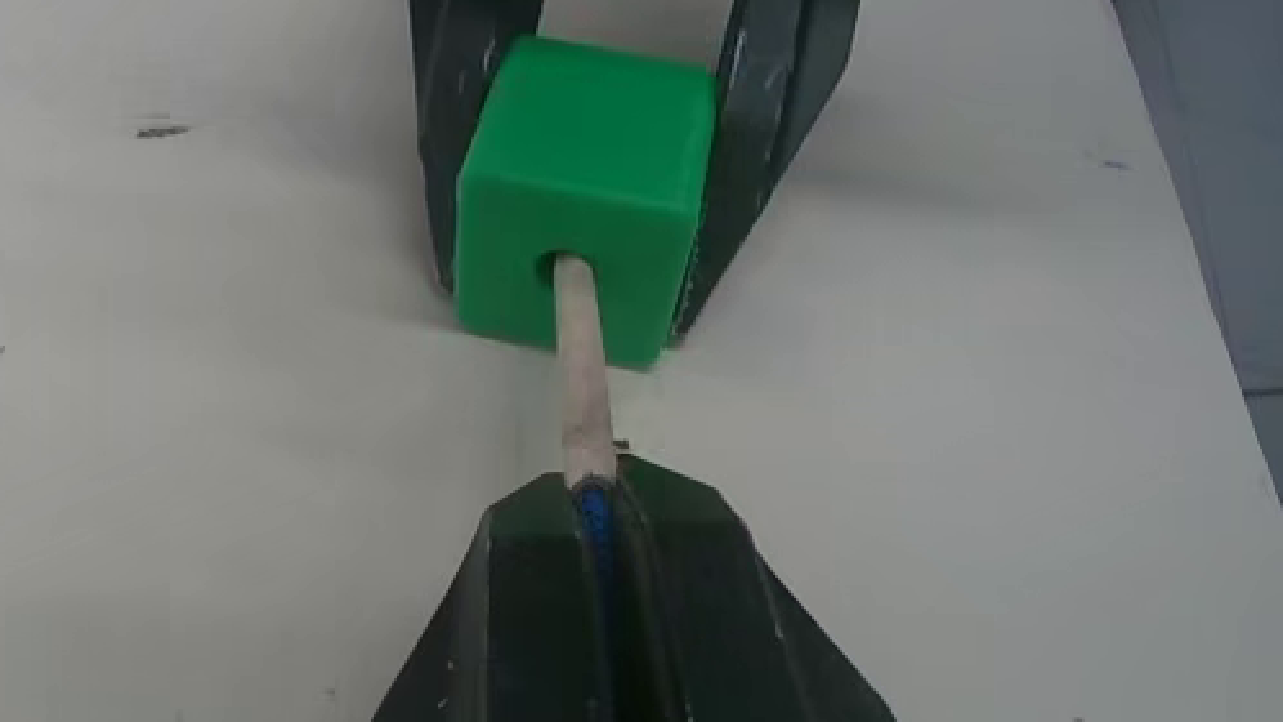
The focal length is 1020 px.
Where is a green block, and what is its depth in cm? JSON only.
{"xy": [593, 137], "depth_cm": 13.0}
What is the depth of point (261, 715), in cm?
11.3
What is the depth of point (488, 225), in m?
0.130
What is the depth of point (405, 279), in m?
0.151
